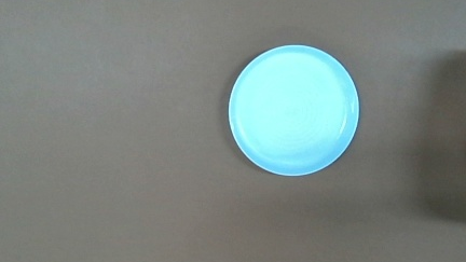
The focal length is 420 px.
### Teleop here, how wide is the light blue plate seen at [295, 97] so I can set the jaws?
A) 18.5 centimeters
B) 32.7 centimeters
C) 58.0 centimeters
A

